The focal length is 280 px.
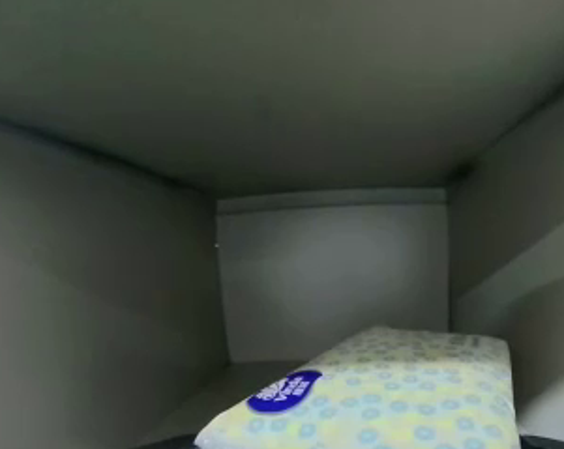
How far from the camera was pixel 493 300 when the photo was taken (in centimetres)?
17.8

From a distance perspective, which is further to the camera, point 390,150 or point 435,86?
point 390,150

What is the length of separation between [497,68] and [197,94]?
15.0cm

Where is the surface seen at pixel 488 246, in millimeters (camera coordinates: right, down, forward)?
(168, 11, 195)

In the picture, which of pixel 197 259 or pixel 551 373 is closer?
pixel 551 373

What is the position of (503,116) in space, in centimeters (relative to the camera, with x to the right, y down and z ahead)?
(13.2, -7.7, 14.5)

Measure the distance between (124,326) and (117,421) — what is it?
7.2 centimetres

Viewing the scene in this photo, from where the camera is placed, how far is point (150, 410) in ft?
0.692

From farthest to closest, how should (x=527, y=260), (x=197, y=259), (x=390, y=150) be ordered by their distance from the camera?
(x=197, y=259) > (x=390, y=150) > (x=527, y=260)

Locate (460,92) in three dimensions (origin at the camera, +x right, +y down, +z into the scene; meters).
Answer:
(0.090, -0.077, 0.133)

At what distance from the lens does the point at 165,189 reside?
286 millimetres

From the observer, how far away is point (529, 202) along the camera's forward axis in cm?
13.8

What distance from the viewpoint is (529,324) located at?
0.417 feet

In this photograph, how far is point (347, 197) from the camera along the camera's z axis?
1.089 feet

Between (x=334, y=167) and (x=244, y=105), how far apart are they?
12.0 cm

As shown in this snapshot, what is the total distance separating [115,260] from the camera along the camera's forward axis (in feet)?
0.700

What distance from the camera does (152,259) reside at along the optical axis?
0.846 feet

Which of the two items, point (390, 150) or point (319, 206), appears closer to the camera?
point (390, 150)

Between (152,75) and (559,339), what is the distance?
251mm

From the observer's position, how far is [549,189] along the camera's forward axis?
117 mm

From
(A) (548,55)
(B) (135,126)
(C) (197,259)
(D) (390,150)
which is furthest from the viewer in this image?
(C) (197,259)

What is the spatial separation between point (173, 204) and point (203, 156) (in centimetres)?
7.6

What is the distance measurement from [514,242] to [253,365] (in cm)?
31.5
